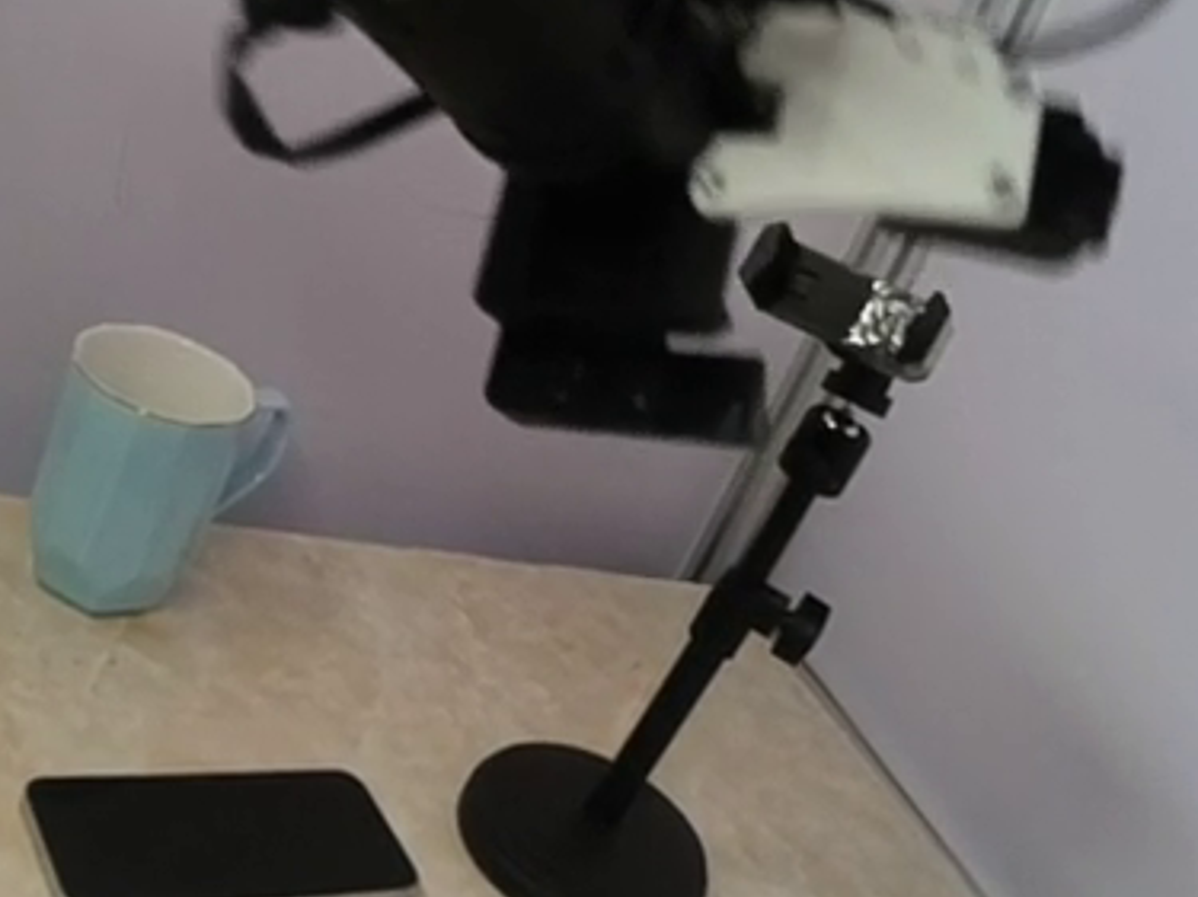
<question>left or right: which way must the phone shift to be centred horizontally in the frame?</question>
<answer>right</answer>
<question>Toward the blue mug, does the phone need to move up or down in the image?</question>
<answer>up</answer>
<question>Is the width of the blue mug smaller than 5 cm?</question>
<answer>no</answer>
